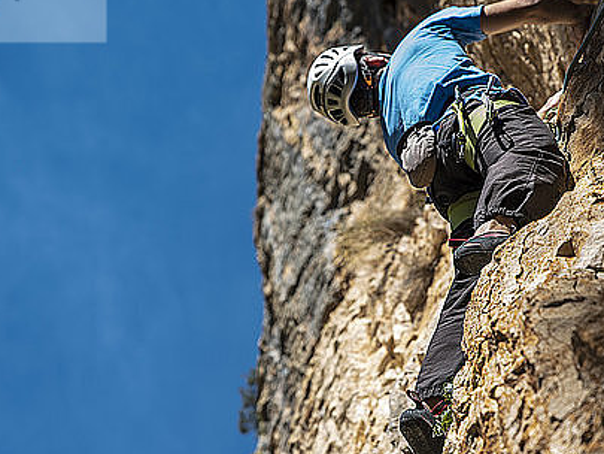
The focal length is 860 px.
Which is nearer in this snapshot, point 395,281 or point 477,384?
point 477,384

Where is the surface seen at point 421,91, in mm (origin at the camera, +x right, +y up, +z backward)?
(574, 649, -4124)

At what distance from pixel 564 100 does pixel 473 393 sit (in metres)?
1.93

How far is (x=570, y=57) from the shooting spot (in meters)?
5.37

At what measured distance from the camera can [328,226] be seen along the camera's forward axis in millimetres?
8574

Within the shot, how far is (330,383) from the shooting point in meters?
6.77

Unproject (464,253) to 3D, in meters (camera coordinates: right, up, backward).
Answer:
(0.66, -0.11, -3.49)

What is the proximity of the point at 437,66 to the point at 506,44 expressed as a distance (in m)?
2.73

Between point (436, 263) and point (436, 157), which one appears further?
point (436, 263)

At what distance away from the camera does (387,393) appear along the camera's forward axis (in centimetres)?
579

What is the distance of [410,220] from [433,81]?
3.47 m

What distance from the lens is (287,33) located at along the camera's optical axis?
11121 millimetres

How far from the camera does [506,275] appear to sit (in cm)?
313

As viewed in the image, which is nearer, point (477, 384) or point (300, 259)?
point (477, 384)

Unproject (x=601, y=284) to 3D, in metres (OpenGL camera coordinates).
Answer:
(0.96, -0.18, -2.71)

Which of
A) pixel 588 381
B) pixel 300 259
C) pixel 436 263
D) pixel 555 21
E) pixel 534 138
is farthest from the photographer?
pixel 300 259

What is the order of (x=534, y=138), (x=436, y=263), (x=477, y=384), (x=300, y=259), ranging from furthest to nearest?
(x=300, y=259)
(x=436, y=263)
(x=534, y=138)
(x=477, y=384)

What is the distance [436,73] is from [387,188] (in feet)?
13.4

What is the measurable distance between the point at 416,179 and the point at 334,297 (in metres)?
3.60

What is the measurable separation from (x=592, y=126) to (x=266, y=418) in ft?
19.2

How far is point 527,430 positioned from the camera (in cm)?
260

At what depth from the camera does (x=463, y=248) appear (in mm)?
3498

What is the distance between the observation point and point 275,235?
987 cm
